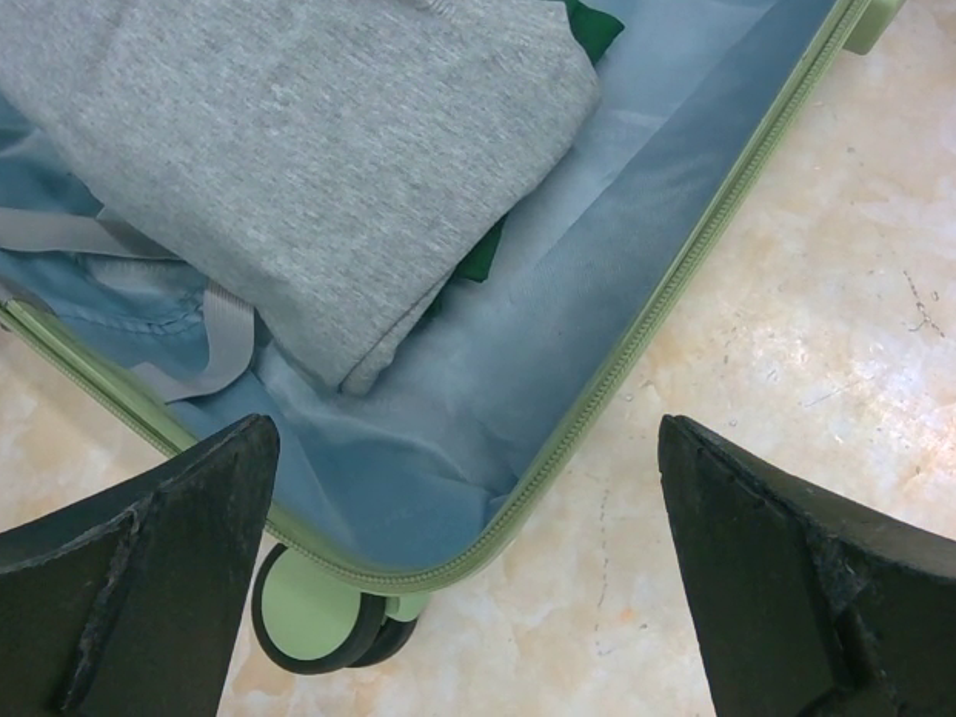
Q: In photo terms, if a rope tied to the grey garment at (311, 123) is pulled rightwards, does the grey garment at (311, 123) move toward the centre or away from the centre?
A: toward the centre
Q: Suppose the photo fades out column by column, beginning on the left. Is the grey strap at (20, 231) gone before the middle of the picture?
A: yes
